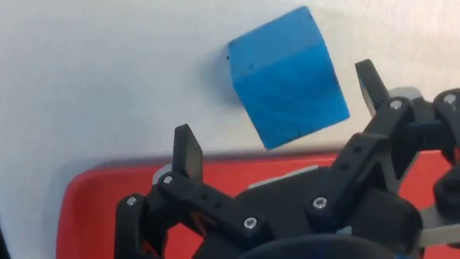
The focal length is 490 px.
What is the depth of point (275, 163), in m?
0.34
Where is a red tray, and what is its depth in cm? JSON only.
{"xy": [93, 194], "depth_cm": 34.5}
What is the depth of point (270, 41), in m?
0.26
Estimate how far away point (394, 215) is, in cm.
13.3
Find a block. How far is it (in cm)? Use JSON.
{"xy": [284, 79], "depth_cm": 25.0}
